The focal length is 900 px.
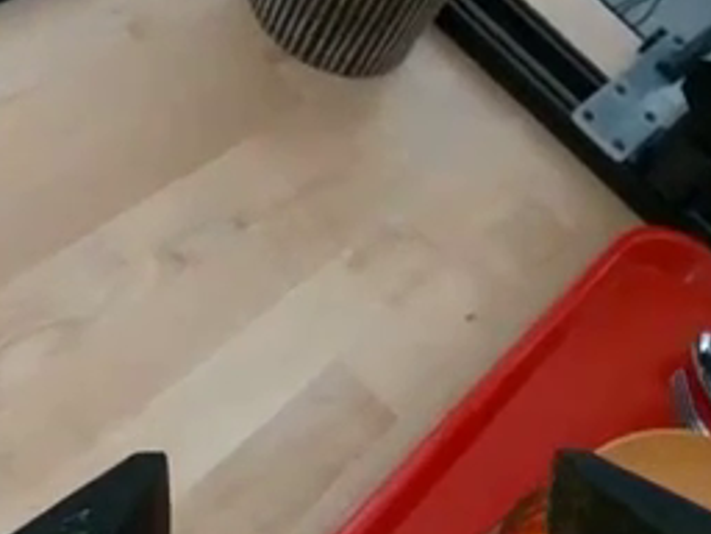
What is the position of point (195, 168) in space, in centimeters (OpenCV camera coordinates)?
(-9.5, -5.8, 53.3)

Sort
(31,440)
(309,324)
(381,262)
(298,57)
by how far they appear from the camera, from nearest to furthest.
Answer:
(31,440), (309,324), (381,262), (298,57)

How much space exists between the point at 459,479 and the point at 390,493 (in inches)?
2.16

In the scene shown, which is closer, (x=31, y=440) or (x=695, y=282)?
(x=31, y=440)

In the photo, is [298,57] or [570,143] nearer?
[298,57]

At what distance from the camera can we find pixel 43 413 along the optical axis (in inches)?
16.39

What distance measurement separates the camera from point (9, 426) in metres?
0.407

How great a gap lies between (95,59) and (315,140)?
0.472ft

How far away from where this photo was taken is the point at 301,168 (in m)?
0.566

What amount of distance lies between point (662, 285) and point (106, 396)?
392mm

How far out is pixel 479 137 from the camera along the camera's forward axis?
648 mm

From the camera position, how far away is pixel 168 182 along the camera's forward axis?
51.9 centimetres

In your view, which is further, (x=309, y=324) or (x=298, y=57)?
(x=298, y=57)

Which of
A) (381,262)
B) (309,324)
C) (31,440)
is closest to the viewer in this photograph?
(31,440)

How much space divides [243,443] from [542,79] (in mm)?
378

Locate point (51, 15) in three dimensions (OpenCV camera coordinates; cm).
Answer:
(-18.7, -15.3, 55.1)

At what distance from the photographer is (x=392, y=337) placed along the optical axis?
525 millimetres

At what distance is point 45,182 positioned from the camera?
486mm

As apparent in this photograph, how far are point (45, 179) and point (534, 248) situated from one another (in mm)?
315

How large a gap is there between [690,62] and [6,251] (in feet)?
1.791

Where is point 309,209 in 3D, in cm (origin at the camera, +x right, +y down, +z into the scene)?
(-2.9, -3.4, 55.1)

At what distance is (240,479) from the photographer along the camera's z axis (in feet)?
1.440

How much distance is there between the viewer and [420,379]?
0.516 metres
